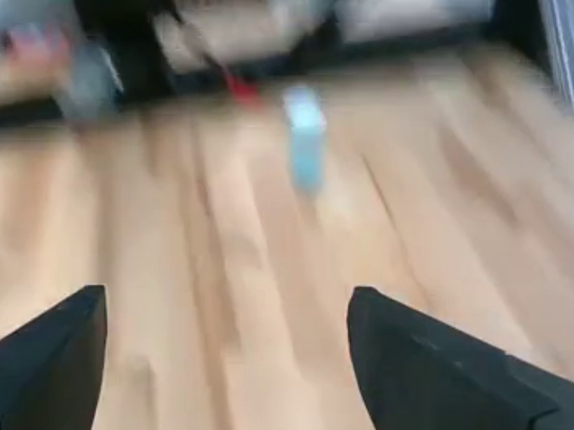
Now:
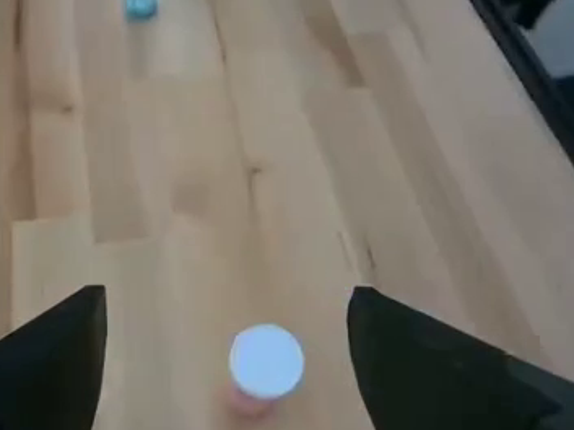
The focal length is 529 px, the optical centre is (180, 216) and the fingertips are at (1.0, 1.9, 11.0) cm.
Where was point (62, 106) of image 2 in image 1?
[253, 261]
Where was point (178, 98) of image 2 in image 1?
[354, 249]
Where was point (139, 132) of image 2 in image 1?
[323, 280]
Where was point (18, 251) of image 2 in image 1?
[231, 379]
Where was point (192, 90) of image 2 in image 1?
[367, 242]
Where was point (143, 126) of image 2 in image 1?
[327, 274]
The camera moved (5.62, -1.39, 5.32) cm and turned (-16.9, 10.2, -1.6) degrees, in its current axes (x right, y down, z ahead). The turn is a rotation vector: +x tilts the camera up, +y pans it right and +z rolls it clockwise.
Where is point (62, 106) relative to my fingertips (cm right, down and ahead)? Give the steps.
In image 1: (253, 261)
Lens distortion: small
With the camera's turn undone = (253, 261) rotated by (16.9, -10.2, 1.6) degrees = (159, 104)
Shift in x = 159 − 62 = 97 px
Pixels from centre = 159 − 180 = -21 px
Depth = (focal length × move right − pixels from centre × move ahead) ÷ shift = (529 × 5.62 − (-21) × 5.32) ÷ 97 = (2972.98 − (-111.72)) ÷ 97 = 3084.7 ÷ 97 = 31.8 cm
Right of the camera = (x − centre x) × depth ÷ focal length = (62 − 180) × 31.8 ÷ 529 = -7.1 cm
Down from the camera = (y − centre y) × depth ÷ focal length = (106 − 216) × 31.8 ÷ 529 = -6.6 cm
Offset = (right, down, depth) − fingertips = (-7.1, -6.6, 31.8) − (1.0, 1.9, 11.0) = (-8.1, -8.5, 20.8) cm
Between the fingers? no
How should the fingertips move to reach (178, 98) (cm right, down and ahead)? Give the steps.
In image 1: (354, 249)
Lens distortion: small
With the camera's turn undone = (354, 249) rotated by (16.9, -10.2, 1.6) degrees = (258, 96)
Shift in x = 258 − 178 = 80 px
Pixels from centre = 258 − 180 = 78 px
Depth = (focal length × move right − pixels from centre × move ahead) ÷ shift = (529 × 5.62 − 78 × 5.32) ÷ 80 = (2972.98 − 414.96) ÷ 80 = 2558.02 ÷ 80 = 32.0 cm
Right of the camera = (x − centre x) × depth ÷ focal length = (178 − 180) × 32.0 ÷ 529 = -0.1 cm
Down from the camera = (y − centre y) × depth ÷ focal length = (98 − 216) × 32.0 ÷ 529 = -7.1 cm
Offset = (right, down, depth) − fingertips = (-0.1, -7.1, 32.0) − (1.0, 1.9, 11.0) = (-1.1, -9.0, 21.0) cm
Between the fingers? no
